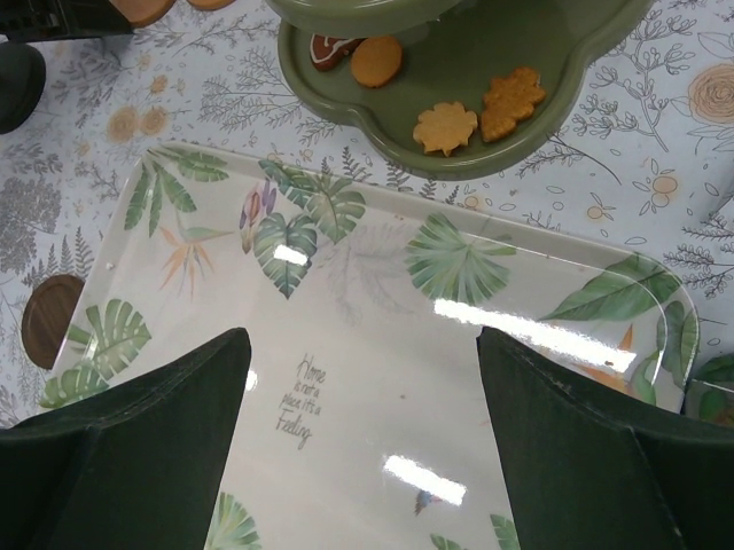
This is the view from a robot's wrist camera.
The dark brown round coaster near (52, 303) is out of line with the gripper, and to fix that it must be moved in the image to the right.
Moving the dark brown round coaster near (52, 303) over to the leaf-print tray near (362, 289) requires a horizontal shift in the frame to the right.
